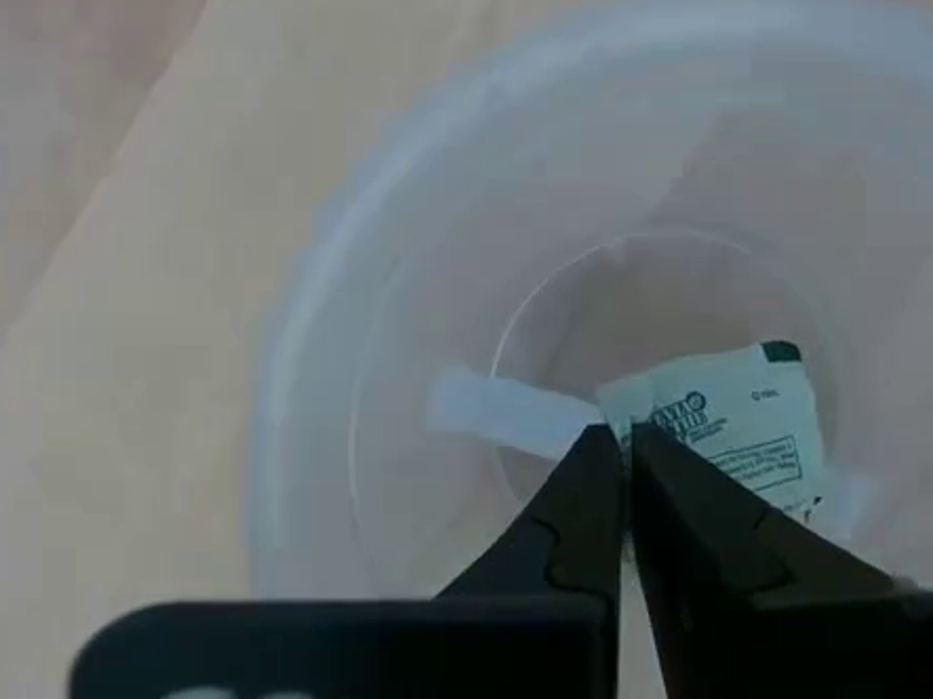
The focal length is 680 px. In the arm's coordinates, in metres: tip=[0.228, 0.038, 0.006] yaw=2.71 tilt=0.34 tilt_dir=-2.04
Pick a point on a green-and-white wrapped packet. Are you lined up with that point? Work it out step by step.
Green-and-white wrapped packet: at (729, 424)
Spot straight below the gripper: (607, 430)
Error right in the image ≈ 0.019 m
Error up in the image ≈ 0.002 m
Image right, in the arm's axes = (cos(yaw), sin(yaw)) = (cos(2.71), sin(2.71)) = (-0.908, 0.418)
Image up, in the arm's axes = (-sin(yaw), cos(yaw)) = (-0.418, -0.908)
Move = error right × image right + error up × image up = 0.019 × (-0.908, 0.418) + 0.002 × (-0.418, -0.908) = (-0.018, 0.006) m
Goal = tip + move = (0.228, 0.038) + (-0.018, 0.006) = (0.210, 0.044) m
Distance to move = √((-0.018)² + 0.006²) = 0.019 m
Lined up (within 0.02 m)? 0.019 < 0.02, so yes
